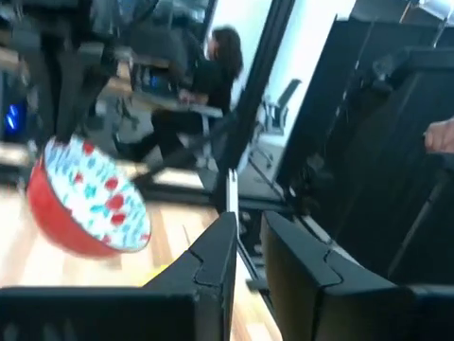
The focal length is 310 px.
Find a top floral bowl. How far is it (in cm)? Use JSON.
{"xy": [87, 207], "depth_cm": 27.7}
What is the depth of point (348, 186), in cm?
248.3
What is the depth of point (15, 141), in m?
2.085
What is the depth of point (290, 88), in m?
3.506
